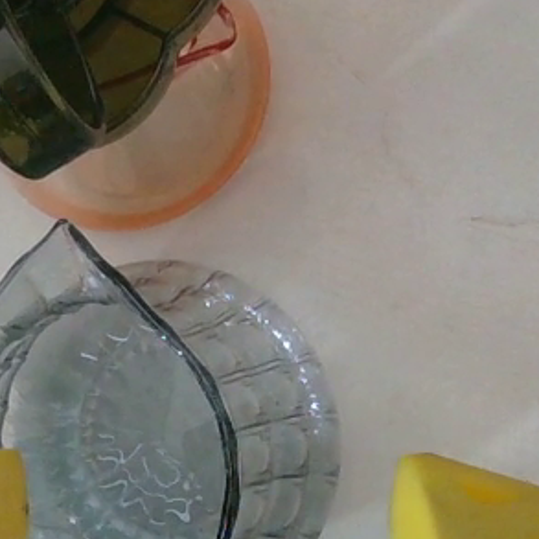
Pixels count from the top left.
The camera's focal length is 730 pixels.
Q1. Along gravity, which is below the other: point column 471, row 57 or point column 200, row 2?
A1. It's point column 471, row 57.

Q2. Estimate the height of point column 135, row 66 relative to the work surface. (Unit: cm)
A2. Its height is 9.0 centimetres.

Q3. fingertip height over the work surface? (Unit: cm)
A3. I'd estimate 14.5 centimetres.

